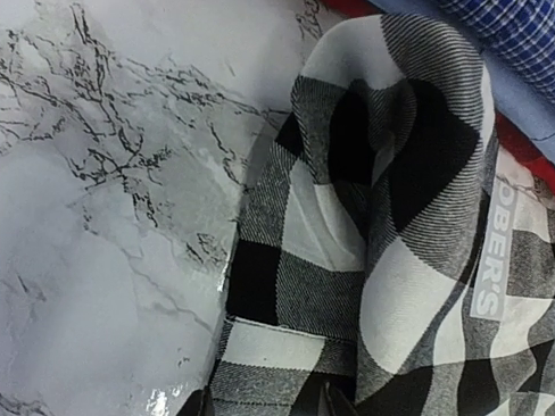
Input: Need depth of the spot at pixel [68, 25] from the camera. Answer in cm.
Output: 12.9 centimeters or so.
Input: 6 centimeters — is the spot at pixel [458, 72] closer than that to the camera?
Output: Nope.
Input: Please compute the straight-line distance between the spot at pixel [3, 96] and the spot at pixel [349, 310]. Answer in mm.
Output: Just about 167 millimeters.
